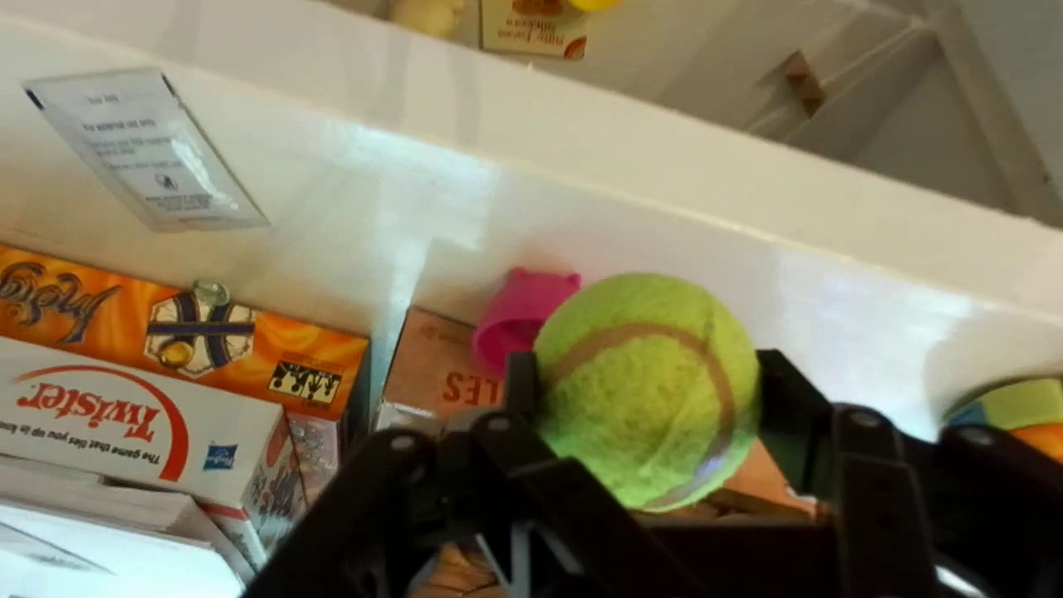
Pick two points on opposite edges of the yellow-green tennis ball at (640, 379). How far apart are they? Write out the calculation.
Physical size: about 5.7 cm
Endpoints: (554, 312), (743, 459)
Apparent size = sqrt((743 - 554)^2 + (459 - 312)^2) = 239 px
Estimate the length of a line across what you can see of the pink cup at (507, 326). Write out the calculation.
Physical size: about 5.3 cm
Endpoints: (481, 360), (549, 274)
Apparent size = sqrt((549 - 481)^2 + (360 - 274)^2) = 110 px
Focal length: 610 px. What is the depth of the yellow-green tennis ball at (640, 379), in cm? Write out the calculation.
Depth = focal length * physical size / apparent size = 610 * 5.7 / 239 = 14.5 cm
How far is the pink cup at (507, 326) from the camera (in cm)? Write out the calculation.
Depth = focal length * physical size / apparent size = 610 * 5.3 / 110 = 29.4 cm
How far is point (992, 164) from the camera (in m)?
0.531
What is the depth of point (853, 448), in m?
0.112
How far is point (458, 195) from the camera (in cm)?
24.9
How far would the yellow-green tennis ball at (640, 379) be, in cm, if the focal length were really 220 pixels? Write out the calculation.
Depth = focal length * physical size / apparent size = 220 * 5.7 / 239 = 5.2 cm
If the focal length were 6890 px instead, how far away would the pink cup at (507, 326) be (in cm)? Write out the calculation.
Depth = focal length * physical size / apparent size = 6890 * 5.3 / 110 = 332.0 cm
